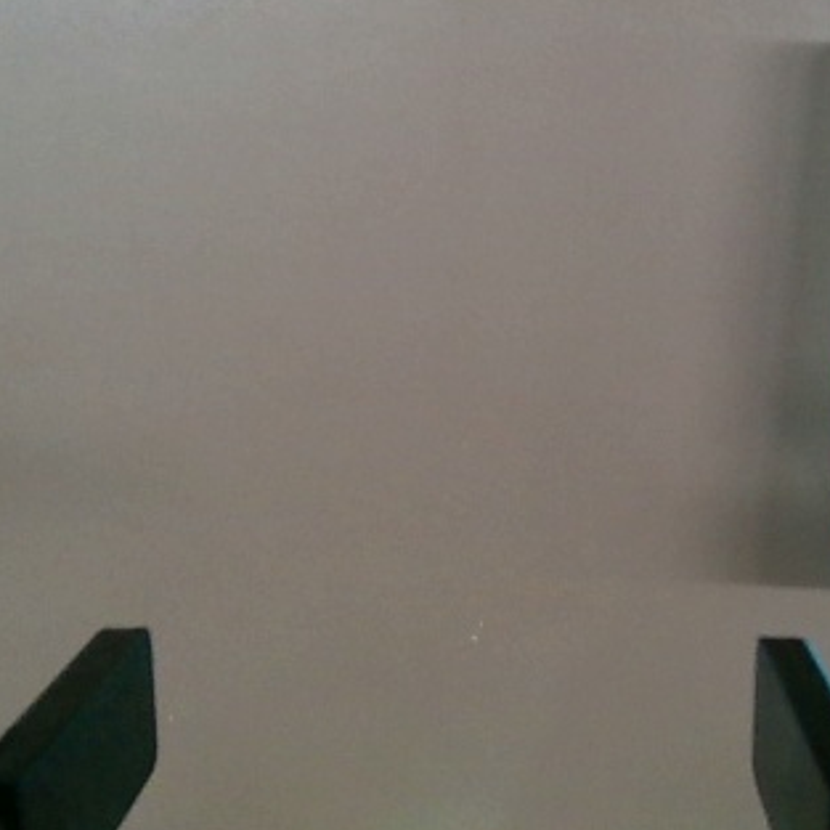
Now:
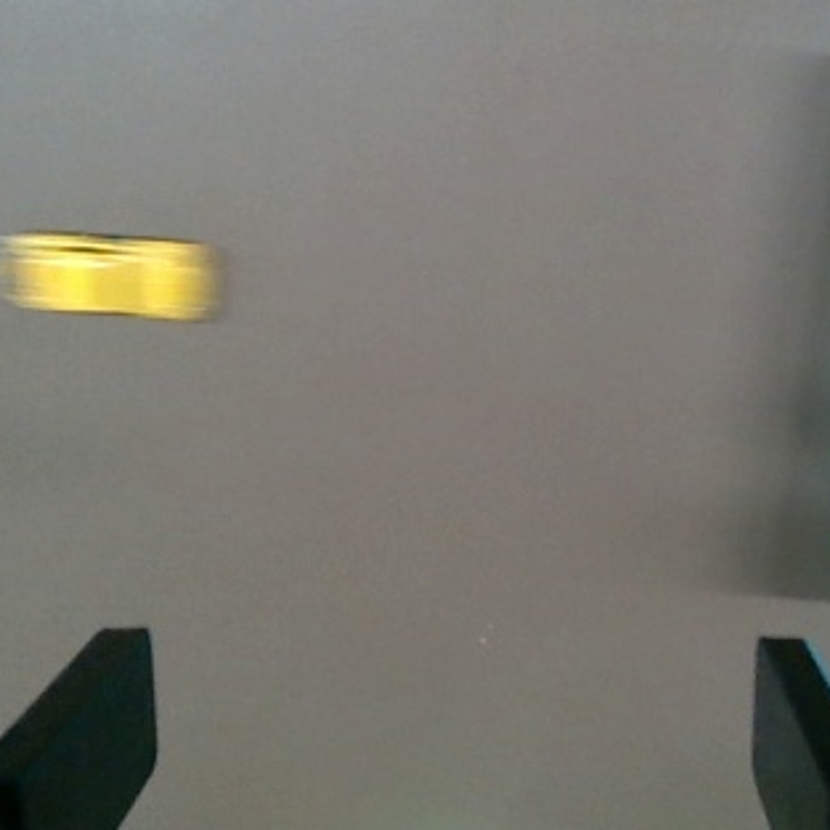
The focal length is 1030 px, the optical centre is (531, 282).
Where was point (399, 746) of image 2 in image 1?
[396, 745]
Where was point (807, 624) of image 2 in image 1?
[799, 613]
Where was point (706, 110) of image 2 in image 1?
[673, 103]
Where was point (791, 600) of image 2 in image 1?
[781, 588]
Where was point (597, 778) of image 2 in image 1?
[594, 771]
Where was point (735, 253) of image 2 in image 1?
[708, 244]
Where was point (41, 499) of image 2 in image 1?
[34, 512]
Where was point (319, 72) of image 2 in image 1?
[289, 81]
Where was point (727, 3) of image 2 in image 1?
out of view
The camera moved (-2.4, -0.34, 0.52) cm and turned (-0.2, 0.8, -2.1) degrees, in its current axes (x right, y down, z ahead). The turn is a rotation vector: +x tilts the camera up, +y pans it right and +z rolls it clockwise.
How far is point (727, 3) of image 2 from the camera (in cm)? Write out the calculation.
In image 1: out of view, so can't triangulate
Depth ~ 59.0 cm
